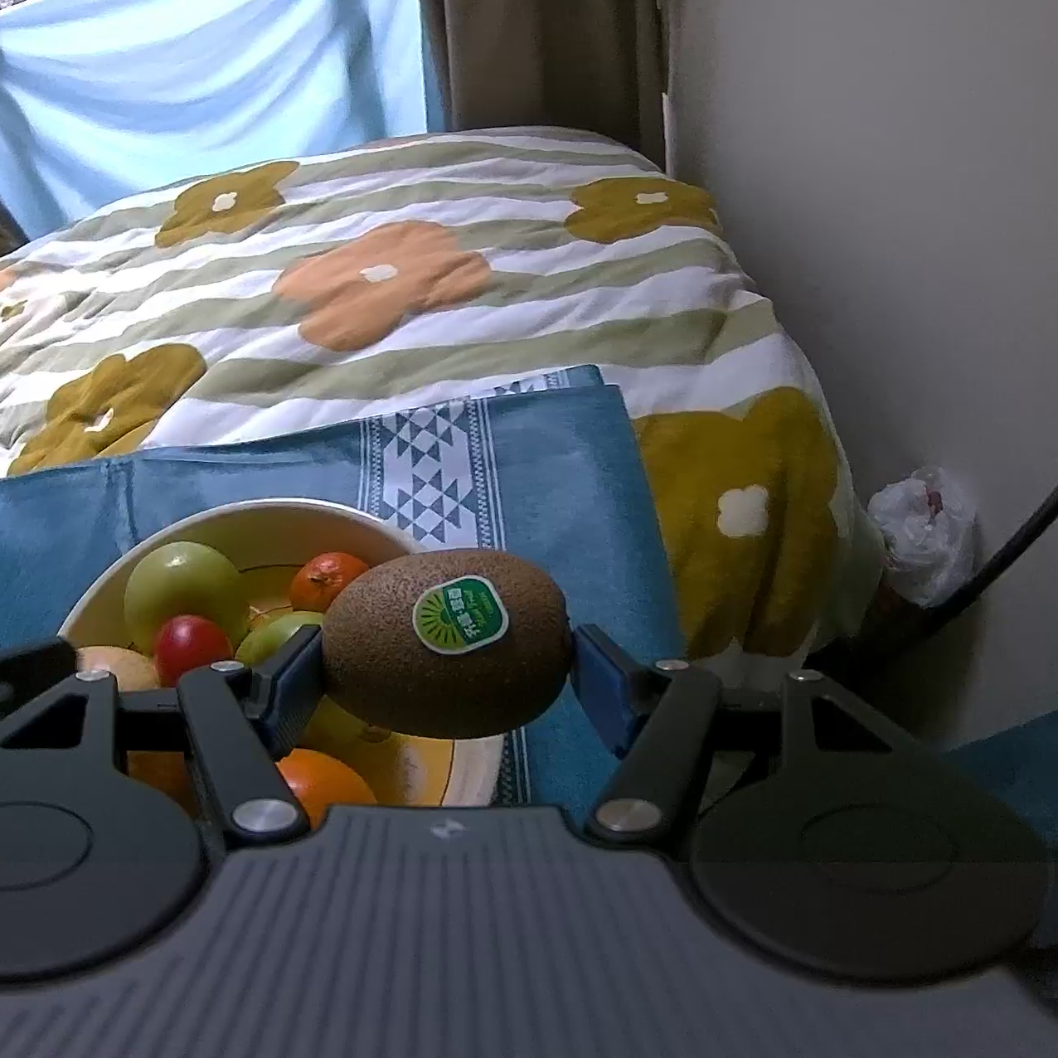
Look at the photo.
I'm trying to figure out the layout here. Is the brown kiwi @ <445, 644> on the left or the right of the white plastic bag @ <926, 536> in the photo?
Left
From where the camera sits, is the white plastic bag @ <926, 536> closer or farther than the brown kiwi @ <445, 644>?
Farther
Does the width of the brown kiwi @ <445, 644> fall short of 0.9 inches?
No
